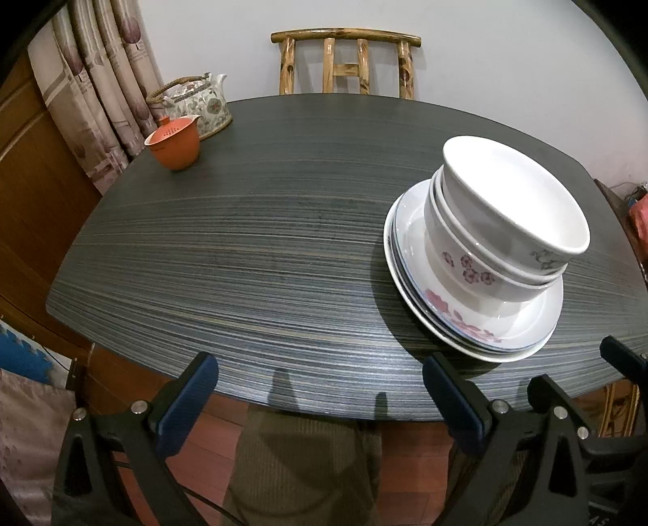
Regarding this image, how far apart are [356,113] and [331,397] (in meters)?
0.460

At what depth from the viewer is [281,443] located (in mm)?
168

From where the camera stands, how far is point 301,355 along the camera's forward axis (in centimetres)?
17.9

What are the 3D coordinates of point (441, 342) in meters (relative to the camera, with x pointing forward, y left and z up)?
(0.176, -0.096, -0.050)

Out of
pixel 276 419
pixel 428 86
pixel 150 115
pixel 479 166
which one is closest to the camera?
pixel 479 166

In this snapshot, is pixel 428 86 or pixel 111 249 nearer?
pixel 111 249

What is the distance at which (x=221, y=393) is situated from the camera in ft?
0.548

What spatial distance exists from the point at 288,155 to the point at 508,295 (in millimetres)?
311

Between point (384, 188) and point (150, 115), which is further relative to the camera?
point (150, 115)

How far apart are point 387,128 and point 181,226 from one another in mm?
349

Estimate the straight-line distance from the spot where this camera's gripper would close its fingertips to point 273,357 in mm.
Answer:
65

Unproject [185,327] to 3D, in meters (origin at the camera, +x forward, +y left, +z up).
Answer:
(0.195, 0.118, -0.044)

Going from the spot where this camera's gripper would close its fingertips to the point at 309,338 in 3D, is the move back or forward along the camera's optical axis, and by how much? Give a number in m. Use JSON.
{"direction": "forward", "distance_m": 0.055}

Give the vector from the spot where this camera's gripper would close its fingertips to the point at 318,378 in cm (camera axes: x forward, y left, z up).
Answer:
(3.9, 0.0, -3.7)

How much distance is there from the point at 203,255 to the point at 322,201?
0.452 feet

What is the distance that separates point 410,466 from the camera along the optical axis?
576mm

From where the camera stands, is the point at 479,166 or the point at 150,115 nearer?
the point at 479,166

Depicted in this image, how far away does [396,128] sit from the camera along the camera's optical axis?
355mm

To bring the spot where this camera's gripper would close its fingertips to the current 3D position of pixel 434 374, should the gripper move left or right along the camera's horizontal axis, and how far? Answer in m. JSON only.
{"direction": "right", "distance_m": 0.050}

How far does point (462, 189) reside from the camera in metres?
0.108

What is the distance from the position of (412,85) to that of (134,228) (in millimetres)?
691

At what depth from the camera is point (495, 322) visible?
0.515 ft

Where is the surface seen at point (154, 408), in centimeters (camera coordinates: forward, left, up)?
(6.1, 5.5, -4.3)

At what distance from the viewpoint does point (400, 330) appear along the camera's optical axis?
18.4 centimetres

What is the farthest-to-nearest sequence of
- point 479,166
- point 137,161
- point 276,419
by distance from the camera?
point 137,161 > point 276,419 > point 479,166

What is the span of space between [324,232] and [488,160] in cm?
16.0

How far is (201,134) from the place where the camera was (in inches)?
14.58
